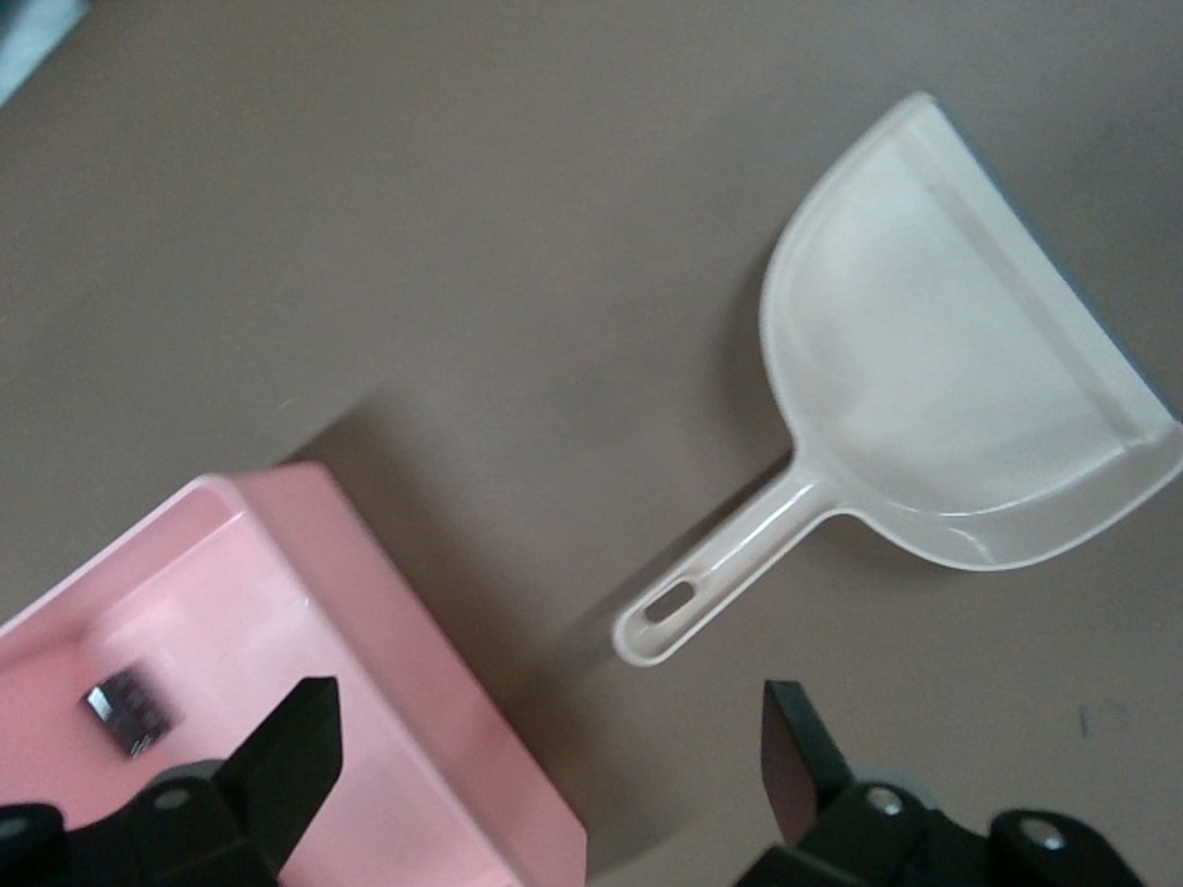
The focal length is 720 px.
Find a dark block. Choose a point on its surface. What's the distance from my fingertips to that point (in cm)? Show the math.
Where the fingertips would meet: at (552, 722), depth ≈ 16.4 cm
Dark block: at (128, 714), depth ≈ 46.4 cm
Ahead = object depth − fingertip depth = 46.4 − 16.4 = 30.0 cm
Right of the fingertips ≈ -29.6 cm
Down from the fingertips ≈ 10.9 cm
Total distance = √(ahead² + right² + down²) = √(30.0² + (-29.6)² + 10.9²) = 43.5 cm
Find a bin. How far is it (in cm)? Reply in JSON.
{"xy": [278, 612], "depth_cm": 45.2}
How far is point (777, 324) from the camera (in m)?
0.383
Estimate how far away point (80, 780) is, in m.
0.443
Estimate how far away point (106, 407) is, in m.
0.442
